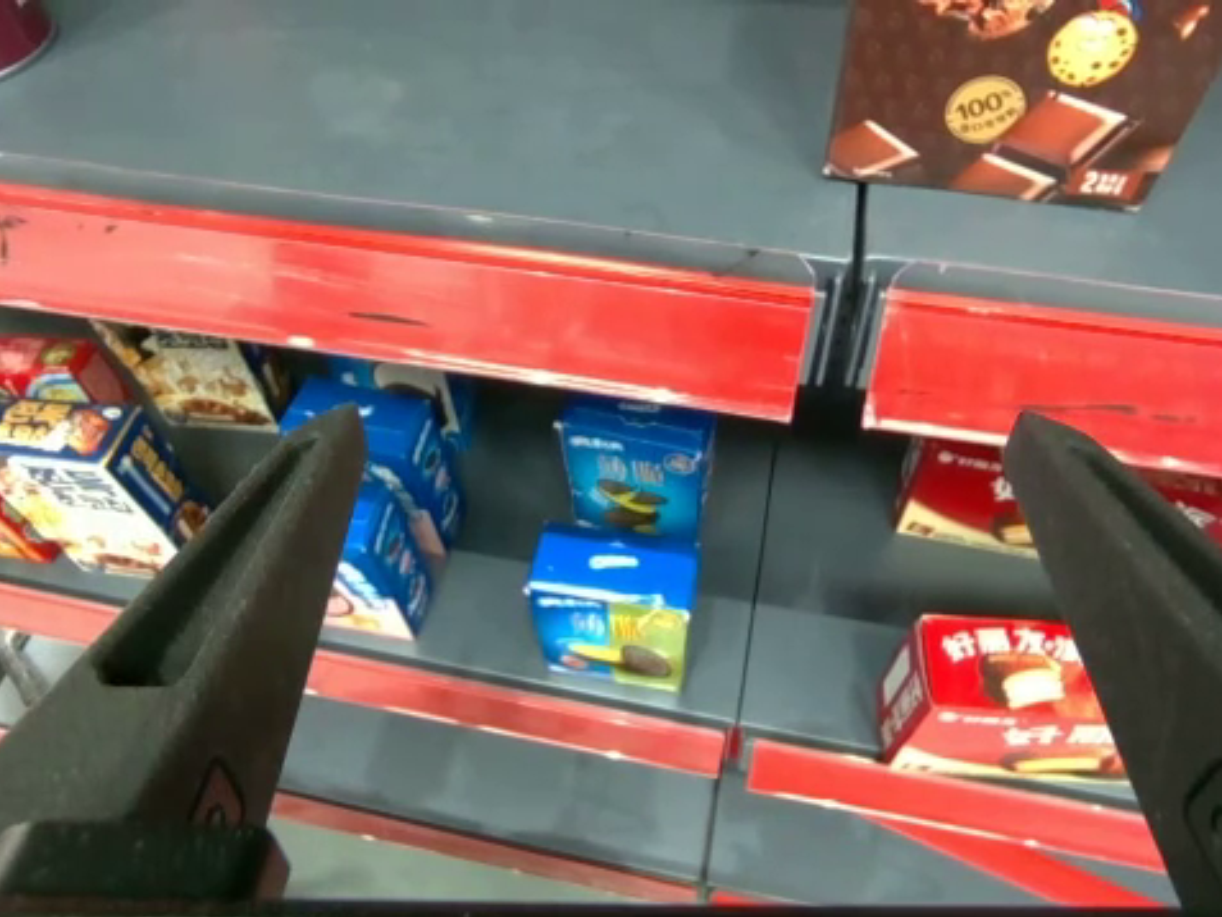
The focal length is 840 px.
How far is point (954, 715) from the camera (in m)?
0.472
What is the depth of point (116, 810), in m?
0.064
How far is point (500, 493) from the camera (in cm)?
68.5
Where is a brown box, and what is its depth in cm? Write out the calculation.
Location: (1020, 93)
Edges: (836, 105), (1197, 105)
Size in the image = 1197 - 836 = 361 px
Physical size ≈ 8.7 cm
Depth = focal length * physical size / size in the image = 840 * 8.7 / 361 = 20.2 cm
